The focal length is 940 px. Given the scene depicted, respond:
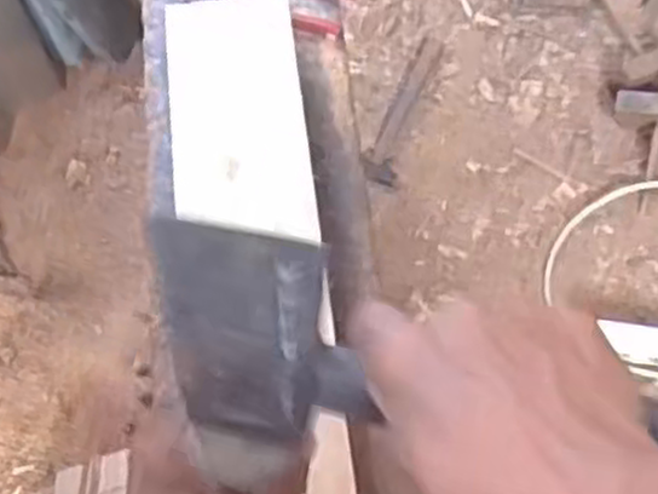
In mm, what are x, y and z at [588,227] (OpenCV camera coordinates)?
(385, -29, 1448)

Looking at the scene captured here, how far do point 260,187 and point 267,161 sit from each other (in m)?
0.025

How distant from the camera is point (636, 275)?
1419 millimetres

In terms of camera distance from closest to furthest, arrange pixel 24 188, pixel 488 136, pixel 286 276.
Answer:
pixel 286 276 < pixel 24 188 < pixel 488 136

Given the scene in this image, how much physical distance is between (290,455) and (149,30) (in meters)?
0.550

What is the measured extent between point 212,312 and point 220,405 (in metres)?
0.053

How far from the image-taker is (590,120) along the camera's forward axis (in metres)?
1.535

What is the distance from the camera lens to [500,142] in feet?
4.952

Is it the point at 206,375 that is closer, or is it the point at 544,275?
the point at 206,375

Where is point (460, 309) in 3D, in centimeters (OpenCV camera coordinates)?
(5.1, 2.4, 37.1)

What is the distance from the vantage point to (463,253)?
1441 millimetres

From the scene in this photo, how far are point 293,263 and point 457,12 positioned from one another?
131.9 centimetres

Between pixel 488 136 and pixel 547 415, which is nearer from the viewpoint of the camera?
pixel 547 415

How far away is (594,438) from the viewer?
322mm

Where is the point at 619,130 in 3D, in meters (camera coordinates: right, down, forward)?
(0.452, -0.182, 1.524)

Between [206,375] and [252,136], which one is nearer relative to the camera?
[206,375]

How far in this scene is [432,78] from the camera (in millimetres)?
1551

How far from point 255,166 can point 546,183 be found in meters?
0.860

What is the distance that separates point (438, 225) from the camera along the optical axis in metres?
1.452

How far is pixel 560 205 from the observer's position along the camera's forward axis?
1464 millimetres

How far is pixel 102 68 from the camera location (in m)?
1.442

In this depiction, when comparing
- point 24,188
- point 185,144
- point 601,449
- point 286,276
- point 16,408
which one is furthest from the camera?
point 24,188

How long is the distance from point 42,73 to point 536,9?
820 mm
